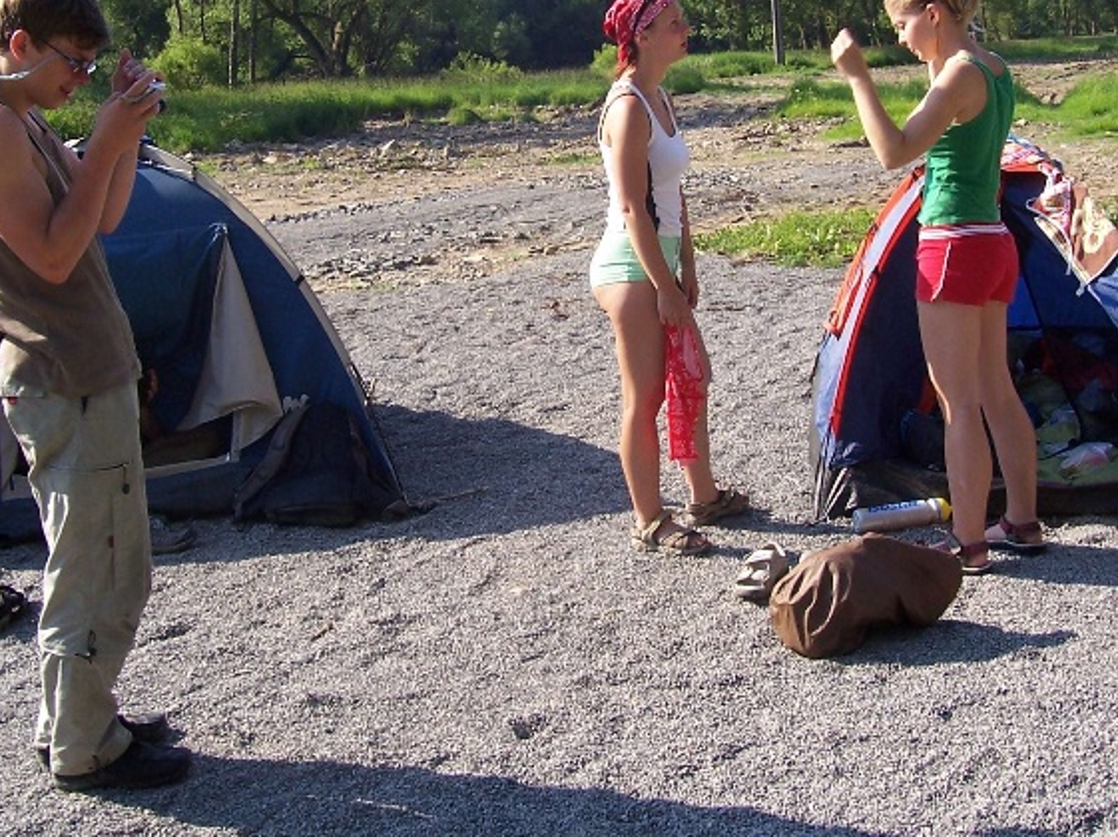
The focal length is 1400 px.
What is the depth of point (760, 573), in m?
4.602
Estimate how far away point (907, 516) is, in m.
5.254
